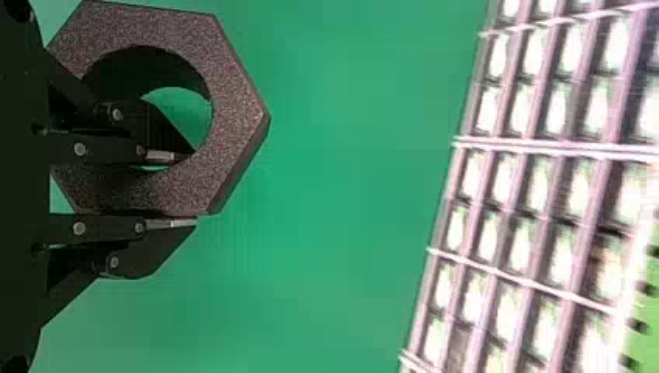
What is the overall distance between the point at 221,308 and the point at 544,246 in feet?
1.181

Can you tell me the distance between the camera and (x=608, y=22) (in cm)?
38.1

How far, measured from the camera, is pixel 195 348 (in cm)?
28.4

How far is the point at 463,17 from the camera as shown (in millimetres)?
457

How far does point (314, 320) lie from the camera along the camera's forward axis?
1.207ft

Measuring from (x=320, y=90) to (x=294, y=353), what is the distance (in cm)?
27.4

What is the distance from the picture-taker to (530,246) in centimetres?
39.9

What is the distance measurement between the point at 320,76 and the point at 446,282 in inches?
12.82

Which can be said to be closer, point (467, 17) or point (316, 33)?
point (316, 33)

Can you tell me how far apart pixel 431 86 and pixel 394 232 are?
196mm

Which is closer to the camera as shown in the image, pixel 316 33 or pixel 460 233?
pixel 316 33

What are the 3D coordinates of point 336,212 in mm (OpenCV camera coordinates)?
(6, 24, 363)

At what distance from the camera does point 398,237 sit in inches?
17.37

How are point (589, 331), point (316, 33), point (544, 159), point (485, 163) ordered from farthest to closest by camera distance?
1. point (485, 163)
2. point (544, 159)
3. point (589, 331)
4. point (316, 33)

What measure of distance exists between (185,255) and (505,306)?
37.0 cm

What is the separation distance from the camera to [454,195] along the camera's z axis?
1.572 feet

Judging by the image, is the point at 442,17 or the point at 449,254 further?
the point at 449,254

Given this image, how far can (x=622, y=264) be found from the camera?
33.8 cm

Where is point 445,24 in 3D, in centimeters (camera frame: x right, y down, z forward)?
(14.8, -21.5, 43.3)

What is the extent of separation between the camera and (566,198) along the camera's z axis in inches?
14.97

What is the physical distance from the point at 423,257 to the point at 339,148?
231 mm

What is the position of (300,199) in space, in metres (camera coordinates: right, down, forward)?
(-0.030, 0.010, 0.330)

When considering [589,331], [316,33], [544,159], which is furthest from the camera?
[544,159]
